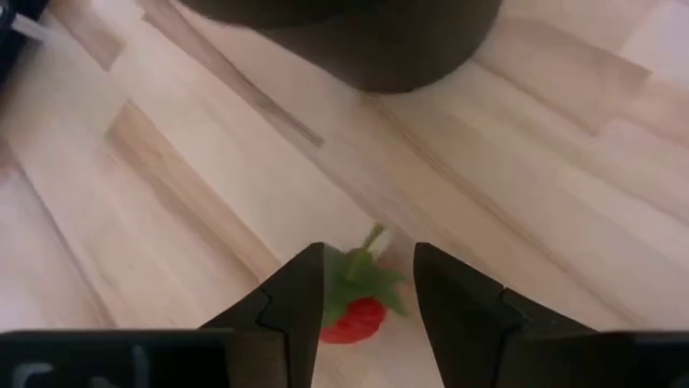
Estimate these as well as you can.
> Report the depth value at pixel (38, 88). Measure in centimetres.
about 25.0 cm
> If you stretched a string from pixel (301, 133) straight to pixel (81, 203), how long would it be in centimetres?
about 15.6 cm
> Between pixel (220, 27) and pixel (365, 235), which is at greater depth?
pixel (220, 27)
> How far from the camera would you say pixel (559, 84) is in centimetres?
about 12.3 cm
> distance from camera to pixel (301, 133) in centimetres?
about 16.1 cm
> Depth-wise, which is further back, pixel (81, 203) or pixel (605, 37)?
pixel (81, 203)
